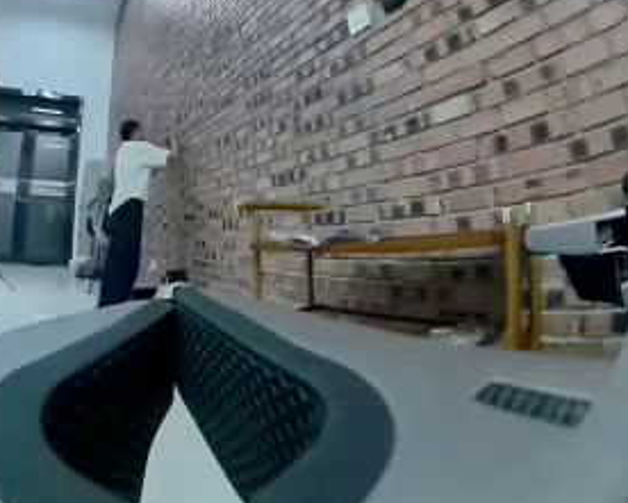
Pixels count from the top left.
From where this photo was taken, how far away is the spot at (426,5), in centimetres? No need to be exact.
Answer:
It's about 90 centimetres away.
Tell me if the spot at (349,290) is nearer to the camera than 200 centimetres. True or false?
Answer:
True.
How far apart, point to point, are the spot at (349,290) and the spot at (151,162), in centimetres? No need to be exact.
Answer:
It comes to 163 centimetres.
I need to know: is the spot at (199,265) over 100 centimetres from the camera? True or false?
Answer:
True.
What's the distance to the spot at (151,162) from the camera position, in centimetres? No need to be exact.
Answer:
212 centimetres.
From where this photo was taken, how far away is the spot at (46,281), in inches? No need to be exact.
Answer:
Depth: 132 inches.
